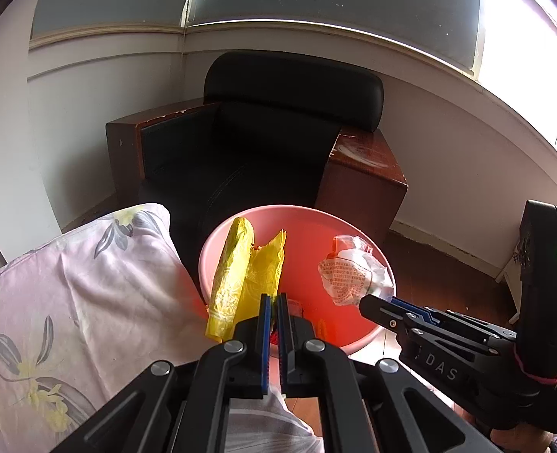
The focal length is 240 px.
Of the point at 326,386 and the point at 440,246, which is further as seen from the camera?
the point at 440,246

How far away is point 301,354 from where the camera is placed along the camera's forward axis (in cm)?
7.4

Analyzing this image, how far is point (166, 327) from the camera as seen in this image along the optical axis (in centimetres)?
19.9

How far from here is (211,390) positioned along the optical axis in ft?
0.172

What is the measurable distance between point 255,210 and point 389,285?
20.4cm

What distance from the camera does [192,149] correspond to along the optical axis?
34.14 inches

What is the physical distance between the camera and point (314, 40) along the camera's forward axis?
0.844 meters

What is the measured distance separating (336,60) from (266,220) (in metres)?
0.979

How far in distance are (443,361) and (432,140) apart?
1.197m

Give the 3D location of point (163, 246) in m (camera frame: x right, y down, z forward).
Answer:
(-0.151, 0.025, 0.282)

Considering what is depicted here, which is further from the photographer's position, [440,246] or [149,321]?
[440,246]

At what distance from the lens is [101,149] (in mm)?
889

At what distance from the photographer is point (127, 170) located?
2.156 ft

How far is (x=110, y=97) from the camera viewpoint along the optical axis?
2.635 feet

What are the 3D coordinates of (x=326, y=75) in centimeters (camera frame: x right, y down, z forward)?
(20.2, -63.2, 82.6)

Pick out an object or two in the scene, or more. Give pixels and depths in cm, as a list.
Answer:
- black armchair (276,134): 91.7 cm
- yellow plastic bag (241,271): 15.1 cm

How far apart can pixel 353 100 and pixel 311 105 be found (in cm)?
17.4

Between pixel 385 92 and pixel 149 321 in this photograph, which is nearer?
pixel 149 321
